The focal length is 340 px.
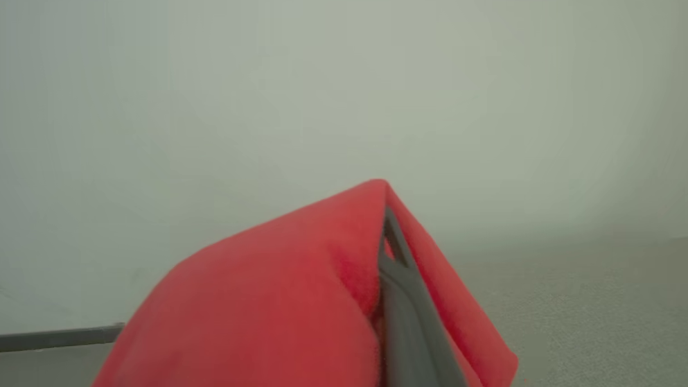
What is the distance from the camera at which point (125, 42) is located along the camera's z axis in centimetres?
53.1

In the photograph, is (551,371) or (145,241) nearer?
(551,371)

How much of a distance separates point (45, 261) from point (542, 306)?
905mm

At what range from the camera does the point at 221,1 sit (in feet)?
1.72

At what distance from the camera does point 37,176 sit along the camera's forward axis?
1.959 ft

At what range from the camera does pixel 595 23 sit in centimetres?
61.3

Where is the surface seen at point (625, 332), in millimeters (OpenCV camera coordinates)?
(366, 179, 414)

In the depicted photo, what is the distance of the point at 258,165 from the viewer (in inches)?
25.64

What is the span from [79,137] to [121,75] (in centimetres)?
13.5

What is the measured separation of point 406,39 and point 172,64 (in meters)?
0.37

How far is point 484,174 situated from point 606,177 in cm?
30.9

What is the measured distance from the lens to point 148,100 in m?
0.57

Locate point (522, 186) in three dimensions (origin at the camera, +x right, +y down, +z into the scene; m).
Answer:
(0.395, -0.015, 0.757)

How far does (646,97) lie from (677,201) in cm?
36.4

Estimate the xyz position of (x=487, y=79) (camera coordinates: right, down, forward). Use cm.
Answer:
(25.7, -20.3, 63.4)

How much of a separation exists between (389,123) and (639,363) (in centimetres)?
50.5

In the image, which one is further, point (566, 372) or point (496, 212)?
point (496, 212)

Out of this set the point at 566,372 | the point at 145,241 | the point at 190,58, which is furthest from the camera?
the point at 145,241

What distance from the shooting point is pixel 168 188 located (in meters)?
0.65

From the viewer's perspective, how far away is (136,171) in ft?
2.04

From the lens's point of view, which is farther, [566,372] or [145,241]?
[145,241]

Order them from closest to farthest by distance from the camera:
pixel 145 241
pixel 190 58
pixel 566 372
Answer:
pixel 566 372, pixel 190 58, pixel 145 241

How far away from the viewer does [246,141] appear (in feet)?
2.06
